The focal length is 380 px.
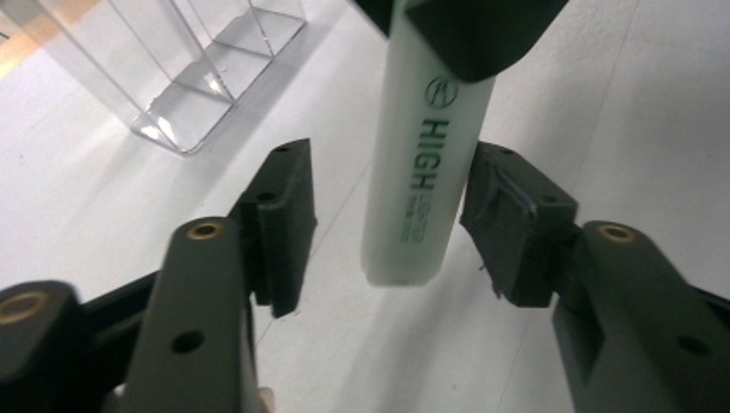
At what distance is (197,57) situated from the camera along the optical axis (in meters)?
0.195

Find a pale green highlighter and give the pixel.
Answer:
[417,172]

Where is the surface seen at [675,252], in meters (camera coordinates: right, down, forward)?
(0.123, 0.018, 0.146)

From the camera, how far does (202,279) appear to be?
6.6cm

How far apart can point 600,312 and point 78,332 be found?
0.090 meters

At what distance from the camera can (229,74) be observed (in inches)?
9.39

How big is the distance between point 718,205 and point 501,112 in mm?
97

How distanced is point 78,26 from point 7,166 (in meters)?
0.154

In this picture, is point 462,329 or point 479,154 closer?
point 479,154

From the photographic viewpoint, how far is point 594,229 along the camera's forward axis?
7.8 centimetres

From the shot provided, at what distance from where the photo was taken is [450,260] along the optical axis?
15.9cm

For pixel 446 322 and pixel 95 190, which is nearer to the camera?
pixel 446 322

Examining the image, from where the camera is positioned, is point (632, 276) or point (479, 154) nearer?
point (632, 276)

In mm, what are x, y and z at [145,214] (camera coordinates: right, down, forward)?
(-117, 4, 198)

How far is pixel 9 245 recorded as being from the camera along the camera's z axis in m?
0.203

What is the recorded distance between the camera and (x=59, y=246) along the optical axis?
197mm

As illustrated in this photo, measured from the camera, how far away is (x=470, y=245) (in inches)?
6.33
